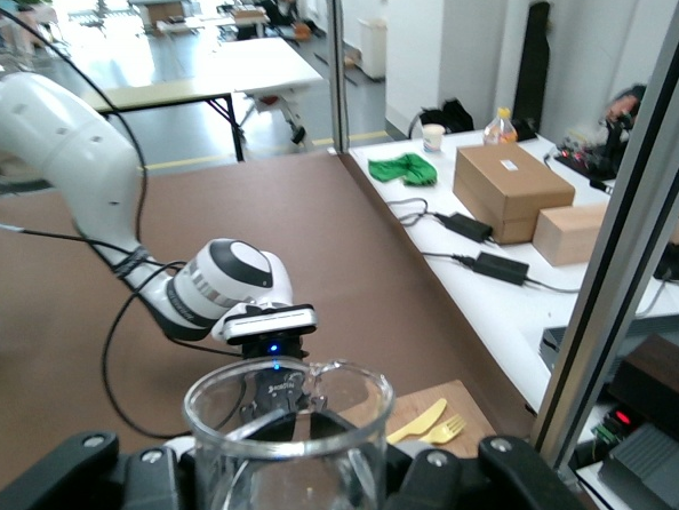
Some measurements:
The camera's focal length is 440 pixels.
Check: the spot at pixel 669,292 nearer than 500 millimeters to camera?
No
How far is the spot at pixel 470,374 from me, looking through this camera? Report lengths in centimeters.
72.1 centimeters
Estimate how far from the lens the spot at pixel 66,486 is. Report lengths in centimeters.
8.9 centimeters
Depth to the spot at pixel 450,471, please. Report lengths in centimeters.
10.4 centimeters
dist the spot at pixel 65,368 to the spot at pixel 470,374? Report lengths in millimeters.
702 millimeters
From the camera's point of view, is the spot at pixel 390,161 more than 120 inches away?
No
